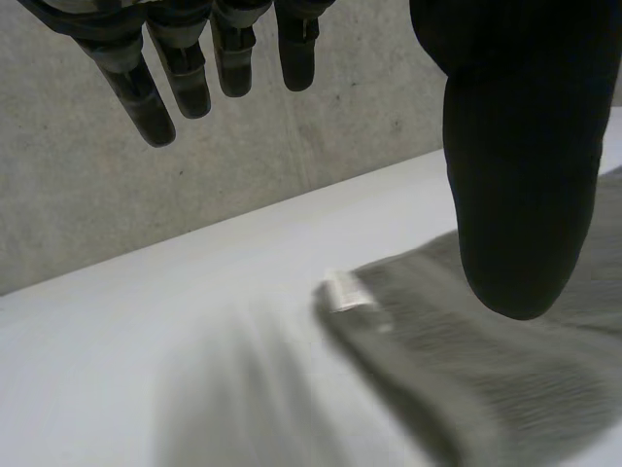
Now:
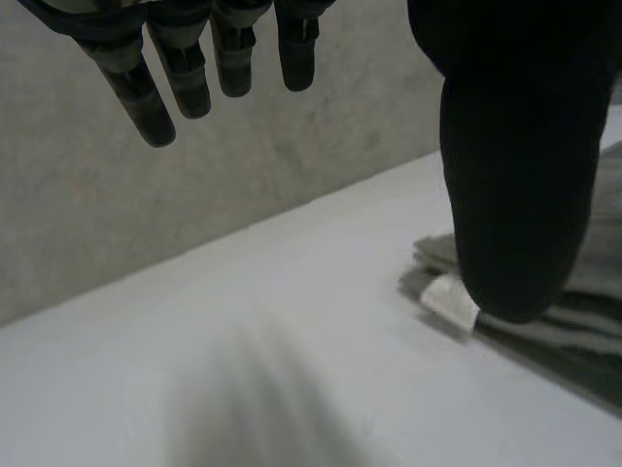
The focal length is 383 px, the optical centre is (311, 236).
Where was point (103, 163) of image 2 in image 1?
[131, 133]
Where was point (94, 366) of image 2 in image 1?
[116, 327]
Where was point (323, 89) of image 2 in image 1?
[351, 72]
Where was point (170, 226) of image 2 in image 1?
[192, 199]
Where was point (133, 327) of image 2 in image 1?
[154, 293]
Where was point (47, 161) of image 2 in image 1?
[77, 127]
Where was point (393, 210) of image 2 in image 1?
[414, 197]
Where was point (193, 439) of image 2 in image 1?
[212, 400]
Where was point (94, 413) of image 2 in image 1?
[117, 371]
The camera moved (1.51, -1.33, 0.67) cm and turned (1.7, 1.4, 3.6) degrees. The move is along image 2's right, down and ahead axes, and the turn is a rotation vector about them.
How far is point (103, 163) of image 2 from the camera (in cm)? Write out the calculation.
Match in image 1: (131, 133)
Lens distortion: small
Without the rotation = (131, 133) rotated by (-1.7, -1.4, -3.6) degrees = (115, 156)
Shift in x = 115 − 103 = 12 px
Pixels from centre = 115 − 311 = -196 px
Depth = (focal length × move right − pixels from centre × move ahead) ÷ shift = (383 × 1.51 − (-196) × 0.67) ÷ 12 = (578.33 − (-131.32)) ÷ 12 = 709.65 ÷ 12 = 59.1 cm
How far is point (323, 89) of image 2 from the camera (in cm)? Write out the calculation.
Match in image 1: (351, 72)
Lens distortion: small
Without the rotation = (351, 72) rotated by (-1.7, -1.4, -3.6) degrees = (331, 84)
Shift in x = 331 − 323 = 8 px, too small to triangulate
Depth ≈ 70.5 cm
